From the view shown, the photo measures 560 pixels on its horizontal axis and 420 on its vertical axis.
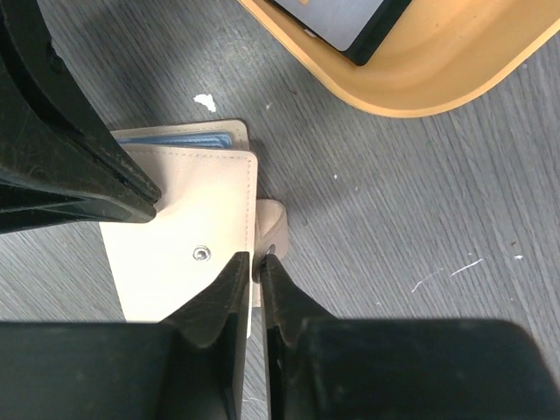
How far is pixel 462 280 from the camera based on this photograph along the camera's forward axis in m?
0.201

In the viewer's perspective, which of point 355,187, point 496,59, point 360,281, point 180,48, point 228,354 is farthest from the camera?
point 360,281

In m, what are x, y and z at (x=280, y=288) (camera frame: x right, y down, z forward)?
(0.000, 0.021, 0.102)

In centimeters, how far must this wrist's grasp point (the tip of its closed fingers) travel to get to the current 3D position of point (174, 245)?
5.2

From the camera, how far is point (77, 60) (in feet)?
0.519

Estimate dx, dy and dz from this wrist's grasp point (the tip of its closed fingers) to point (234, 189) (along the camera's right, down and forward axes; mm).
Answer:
(-9, -29, 18)

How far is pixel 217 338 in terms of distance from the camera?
66 mm

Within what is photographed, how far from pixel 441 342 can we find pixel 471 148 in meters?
0.159

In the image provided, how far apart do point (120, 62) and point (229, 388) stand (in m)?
0.139

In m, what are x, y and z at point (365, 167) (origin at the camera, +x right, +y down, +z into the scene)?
(0.039, -0.019, 0.176)

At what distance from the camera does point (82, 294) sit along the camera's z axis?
0.700 feet

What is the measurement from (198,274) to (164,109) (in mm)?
80

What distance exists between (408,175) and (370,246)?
0.040m

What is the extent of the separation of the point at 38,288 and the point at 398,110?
0.704ft

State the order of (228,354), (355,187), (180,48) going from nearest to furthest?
(228,354)
(180,48)
(355,187)

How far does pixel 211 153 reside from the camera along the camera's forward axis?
163 millimetres

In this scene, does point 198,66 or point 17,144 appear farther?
point 198,66

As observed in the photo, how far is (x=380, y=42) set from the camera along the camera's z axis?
5.72 inches

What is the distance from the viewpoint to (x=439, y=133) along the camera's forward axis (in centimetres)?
16.8

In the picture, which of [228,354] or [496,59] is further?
[496,59]

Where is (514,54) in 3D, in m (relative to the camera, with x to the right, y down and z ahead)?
(0.069, -0.046, 0.115)

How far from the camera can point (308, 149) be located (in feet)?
0.567

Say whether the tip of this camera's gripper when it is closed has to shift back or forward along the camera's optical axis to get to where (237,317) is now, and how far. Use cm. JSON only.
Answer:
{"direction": "back", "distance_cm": 5.5}

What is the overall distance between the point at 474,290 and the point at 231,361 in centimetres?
16.4

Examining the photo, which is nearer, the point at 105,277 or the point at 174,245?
the point at 174,245

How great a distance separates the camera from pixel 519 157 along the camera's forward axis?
6.77 inches

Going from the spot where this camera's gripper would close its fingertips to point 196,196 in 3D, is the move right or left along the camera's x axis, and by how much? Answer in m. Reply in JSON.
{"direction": "left", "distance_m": 0.027}
